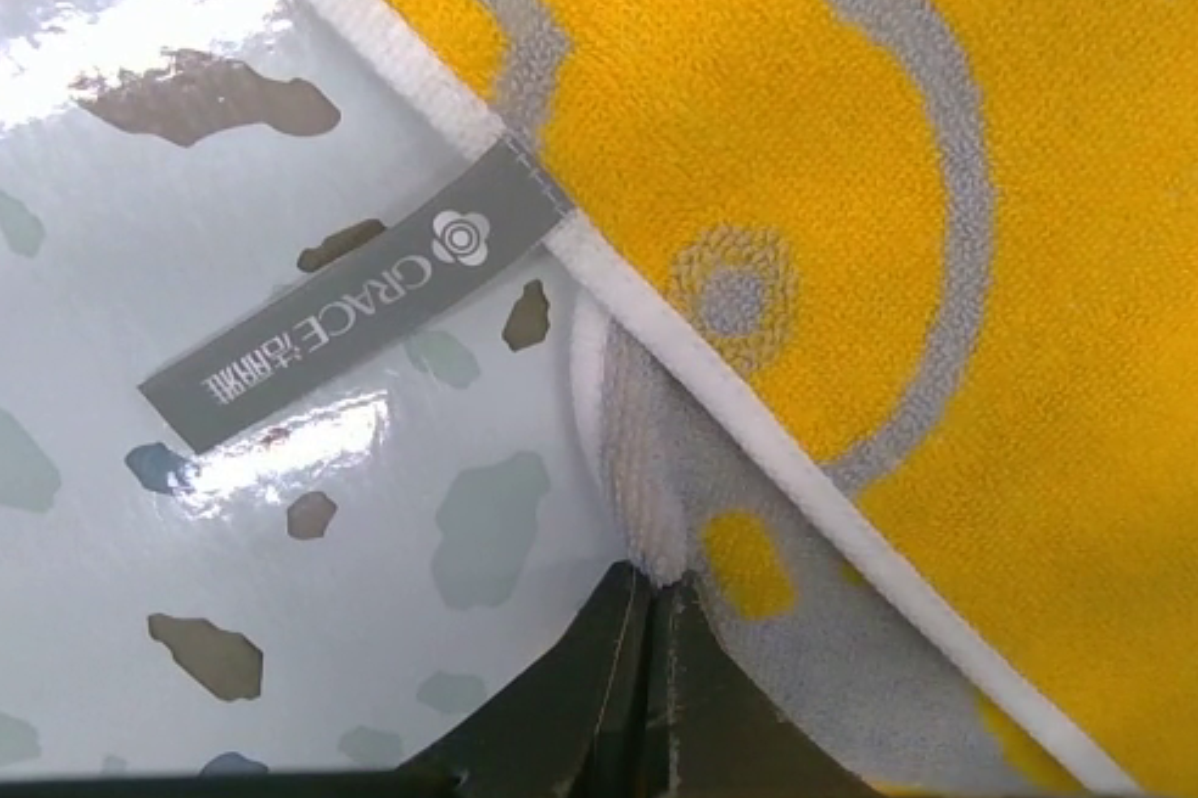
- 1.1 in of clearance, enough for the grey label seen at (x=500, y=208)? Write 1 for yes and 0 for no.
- 1
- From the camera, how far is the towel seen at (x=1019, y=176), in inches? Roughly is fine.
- 5 in.
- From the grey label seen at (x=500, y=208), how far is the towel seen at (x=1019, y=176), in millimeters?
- 72 mm.
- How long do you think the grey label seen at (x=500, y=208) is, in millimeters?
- 63 mm.
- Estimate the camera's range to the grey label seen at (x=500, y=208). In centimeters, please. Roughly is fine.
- 13 cm.
